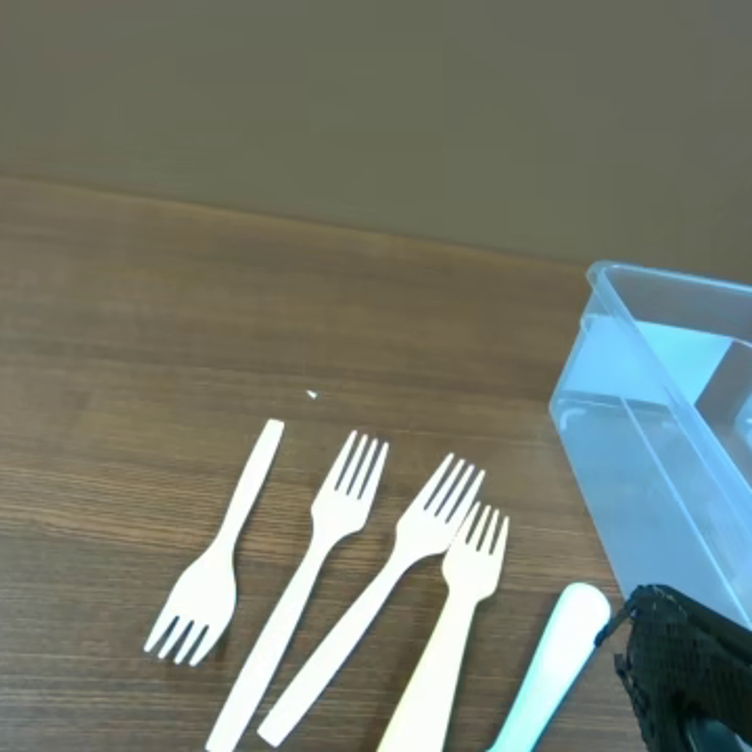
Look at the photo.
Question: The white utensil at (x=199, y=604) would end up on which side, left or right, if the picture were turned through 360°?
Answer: left

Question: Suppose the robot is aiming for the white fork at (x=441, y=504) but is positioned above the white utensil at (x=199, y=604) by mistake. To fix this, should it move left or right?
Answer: right

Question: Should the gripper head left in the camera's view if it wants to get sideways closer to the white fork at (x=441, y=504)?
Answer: no

